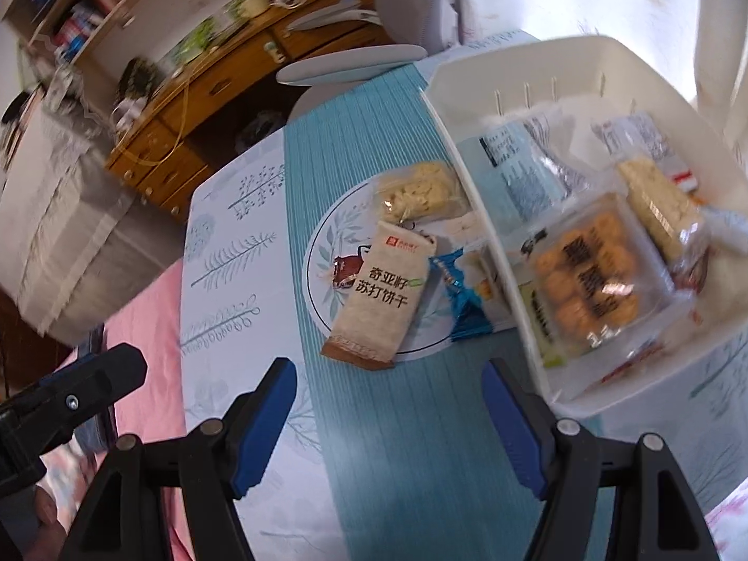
**Which way should the camera pan to push the orange biscuit pack further from the centre of the view, right or left?
A) left B) right**
A) left

**If the image were mistakenly rotated 180 degrees, which side of centre would the orange biscuit pack land on, left or right?
A) left B) right**
A) left

**Suppose a laser rangefinder on the camera measures both. Which reflection returns sooner, the small red wrapper seen at (346, 270) or the orange biscuit pack?
A) the orange biscuit pack B) the small red wrapper**
A) the orange biscuit pack

**Keeping the blue wrapper seen at (464, 294) visible while masking the small red wrapper seen at (346, 270), from which side of the image should a card slide in: left or right?
A) left B) right**
A) left

**Would the orange biscuit pack need a longer hook than the yellow puffed snack to pull it in to the camera?
A) no B) yes**
A) no

